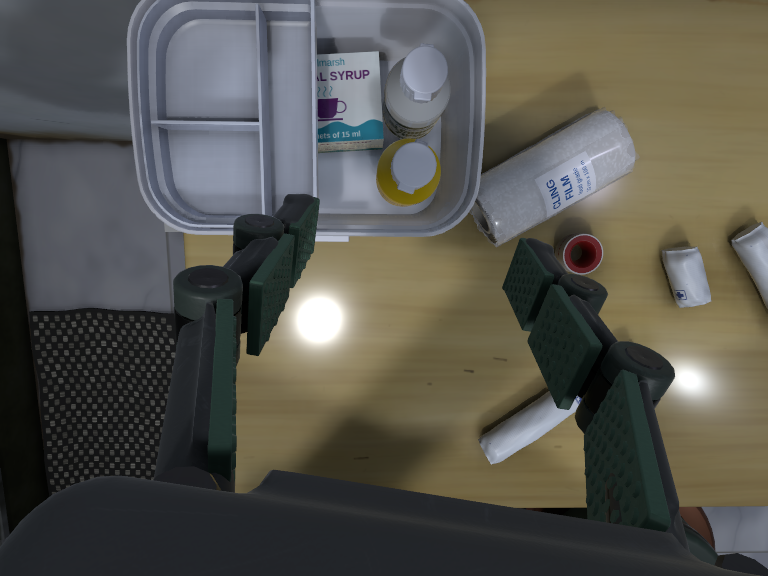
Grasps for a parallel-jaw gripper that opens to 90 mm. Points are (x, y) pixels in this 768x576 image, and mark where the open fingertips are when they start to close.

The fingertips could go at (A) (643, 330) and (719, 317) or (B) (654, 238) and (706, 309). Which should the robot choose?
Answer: B

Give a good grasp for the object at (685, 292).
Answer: [[643, 305], [713, 244]]

